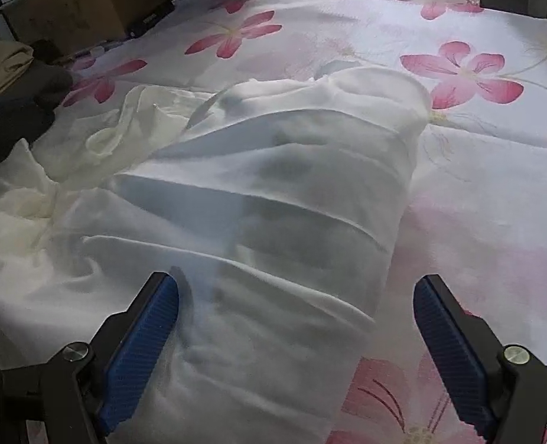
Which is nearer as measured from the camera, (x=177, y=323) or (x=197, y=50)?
(x=177, y=323)

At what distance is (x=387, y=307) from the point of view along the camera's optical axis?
0.505 ft

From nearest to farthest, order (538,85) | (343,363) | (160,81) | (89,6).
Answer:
1. (343,363)
2. (538,85)
3. (160,81)
4. (89,6)

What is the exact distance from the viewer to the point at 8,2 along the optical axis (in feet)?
1.320

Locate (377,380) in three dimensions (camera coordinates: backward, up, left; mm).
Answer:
(-136, -66, -41)

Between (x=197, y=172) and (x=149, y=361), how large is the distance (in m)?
0.081

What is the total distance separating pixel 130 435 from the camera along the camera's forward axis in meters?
0.097

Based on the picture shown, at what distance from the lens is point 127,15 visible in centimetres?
42.1

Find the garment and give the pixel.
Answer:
[276,195]

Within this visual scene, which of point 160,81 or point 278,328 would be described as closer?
point 278,328

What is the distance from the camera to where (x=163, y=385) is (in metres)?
0.102

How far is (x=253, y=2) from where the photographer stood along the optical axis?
406 mm

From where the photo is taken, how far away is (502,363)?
6.7cm

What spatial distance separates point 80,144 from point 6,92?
15.9cm

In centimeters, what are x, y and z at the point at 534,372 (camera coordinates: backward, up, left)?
(-6.2, -3.6, -5.7)

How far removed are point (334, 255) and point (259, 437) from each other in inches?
2.45

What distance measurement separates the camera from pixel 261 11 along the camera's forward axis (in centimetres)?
38.4

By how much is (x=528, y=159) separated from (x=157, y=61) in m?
0.370
